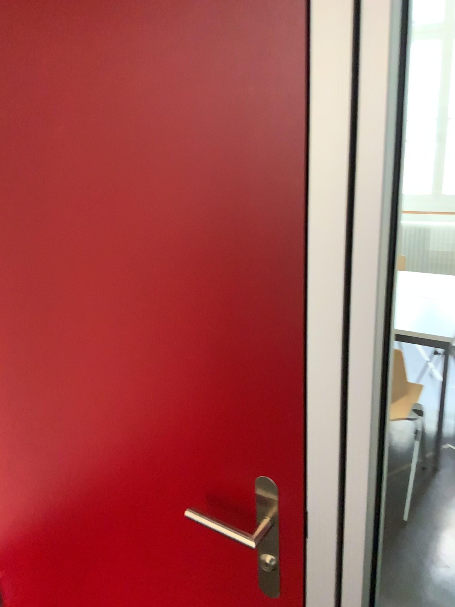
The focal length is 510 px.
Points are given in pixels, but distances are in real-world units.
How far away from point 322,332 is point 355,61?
324mm

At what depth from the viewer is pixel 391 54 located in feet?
1.85

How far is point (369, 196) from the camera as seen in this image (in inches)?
23.7

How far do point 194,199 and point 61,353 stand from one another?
463mm

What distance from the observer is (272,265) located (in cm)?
68

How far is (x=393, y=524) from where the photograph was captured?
235 cm

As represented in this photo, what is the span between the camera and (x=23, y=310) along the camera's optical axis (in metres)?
1.02

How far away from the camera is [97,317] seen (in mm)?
903

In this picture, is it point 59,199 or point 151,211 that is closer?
point 151,211

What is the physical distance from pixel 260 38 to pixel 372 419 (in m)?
0.50

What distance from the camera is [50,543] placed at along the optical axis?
4.07 ft

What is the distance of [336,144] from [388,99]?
73mm

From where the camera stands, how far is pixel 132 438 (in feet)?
3.08

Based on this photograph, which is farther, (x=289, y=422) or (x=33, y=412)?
(x=33, y=412)

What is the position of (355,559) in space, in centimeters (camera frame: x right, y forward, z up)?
(19, 74, -38)

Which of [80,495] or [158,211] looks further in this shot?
[80,495]

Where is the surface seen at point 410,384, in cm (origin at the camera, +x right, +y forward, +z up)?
(81, 224, -39)

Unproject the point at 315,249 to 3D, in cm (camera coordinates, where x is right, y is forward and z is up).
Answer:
(11, 64, 6)

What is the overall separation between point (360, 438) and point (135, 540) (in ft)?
1.92

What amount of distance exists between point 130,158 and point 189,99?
139 millimetres

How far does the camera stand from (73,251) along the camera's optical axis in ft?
2.92

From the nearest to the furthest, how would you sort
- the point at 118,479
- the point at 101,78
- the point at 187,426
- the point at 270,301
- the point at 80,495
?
the point at 270,301 → the point at 101,78 → the point at 187,426 → the point at 118,479 → the point at 80,495

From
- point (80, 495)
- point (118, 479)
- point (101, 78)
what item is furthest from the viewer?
point (80, 495)
